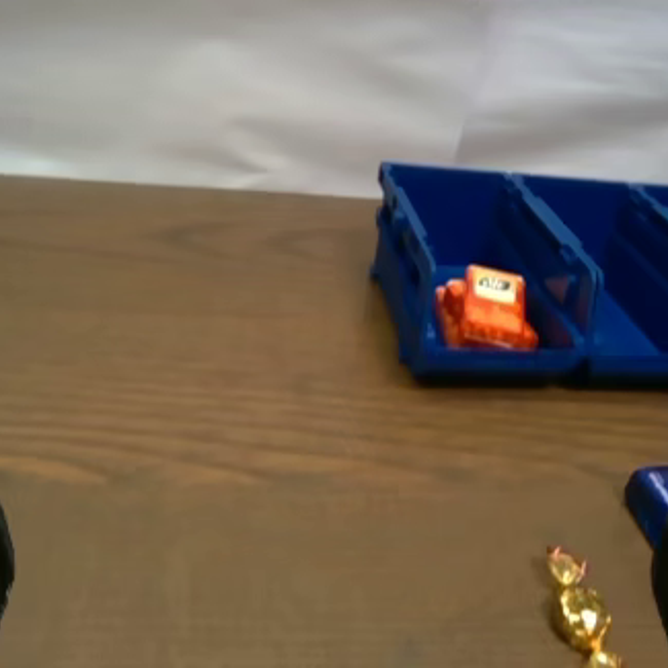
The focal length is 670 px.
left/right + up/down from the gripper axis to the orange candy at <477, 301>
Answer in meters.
You'd move 0.076 meters right and 0.105 meters down.
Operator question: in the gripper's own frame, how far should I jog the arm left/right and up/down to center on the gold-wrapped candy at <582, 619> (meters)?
Move 0.099 meters right and 0.161 meters down.
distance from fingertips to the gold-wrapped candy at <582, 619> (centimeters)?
It measures 22.3 centimeters.
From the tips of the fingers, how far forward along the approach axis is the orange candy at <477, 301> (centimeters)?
Estimated 29.1 centimeters.
